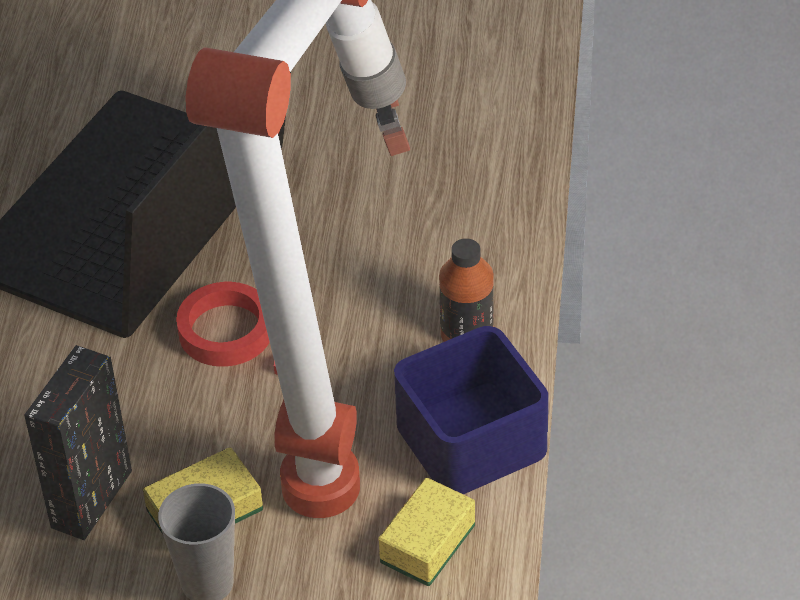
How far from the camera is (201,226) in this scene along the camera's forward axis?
248.3 centimetres

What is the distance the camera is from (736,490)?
343.1 centimetres

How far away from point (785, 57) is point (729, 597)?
48.11 inches

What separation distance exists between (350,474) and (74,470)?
0.907ft

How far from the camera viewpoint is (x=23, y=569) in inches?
87.60

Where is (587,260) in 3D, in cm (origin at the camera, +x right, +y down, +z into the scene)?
(31.6, -6.7, 377.4)

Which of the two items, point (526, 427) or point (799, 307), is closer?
point (526, 427)

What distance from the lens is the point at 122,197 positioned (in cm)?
256.5

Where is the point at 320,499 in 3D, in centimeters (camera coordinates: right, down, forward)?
(-7.9, 19.9, 223.3)

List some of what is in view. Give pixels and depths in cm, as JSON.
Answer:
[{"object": "bottle", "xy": [465, 291], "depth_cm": 233.8}, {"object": "sponge", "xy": [427, 531], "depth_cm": 219.1}]

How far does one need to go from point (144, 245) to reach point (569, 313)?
1.369m

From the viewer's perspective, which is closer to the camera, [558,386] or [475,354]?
[475,354]

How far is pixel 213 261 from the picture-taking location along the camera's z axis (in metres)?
2.509

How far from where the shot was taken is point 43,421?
83.56 inches

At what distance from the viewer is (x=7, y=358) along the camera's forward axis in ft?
7.934

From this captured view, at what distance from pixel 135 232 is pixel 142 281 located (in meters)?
0.102

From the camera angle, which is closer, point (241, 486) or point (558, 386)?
point (241, 486)

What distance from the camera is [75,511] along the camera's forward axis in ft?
7.263
